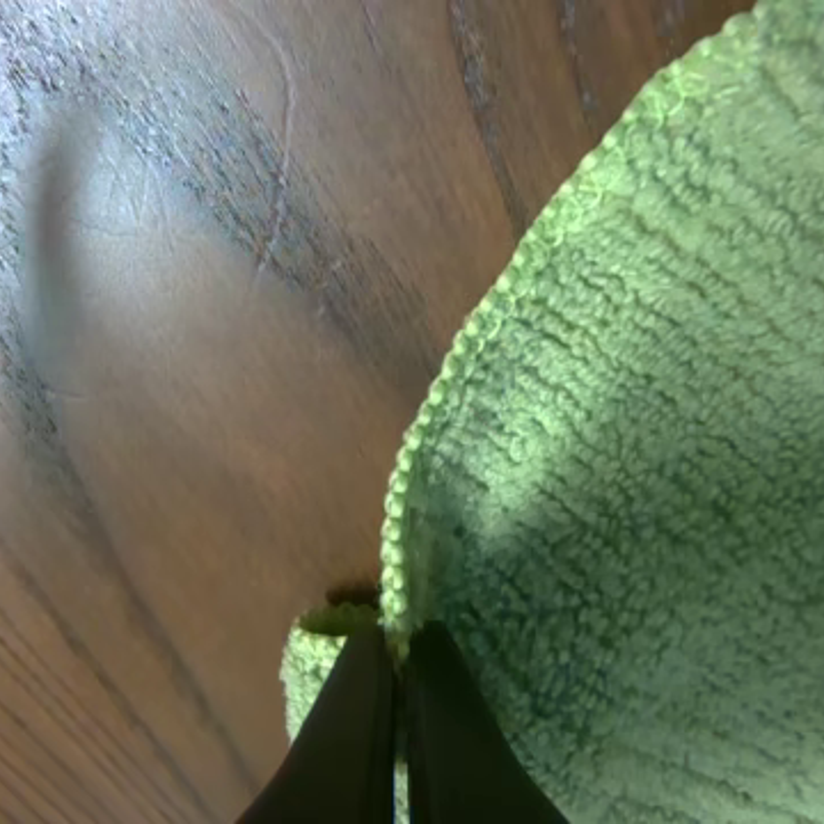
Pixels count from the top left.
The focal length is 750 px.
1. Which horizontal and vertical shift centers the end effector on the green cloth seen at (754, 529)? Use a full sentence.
To point right at the green cloth seen at (754, 529), I need to shift 4.5 centimetres right and 2.1 centimetres up.
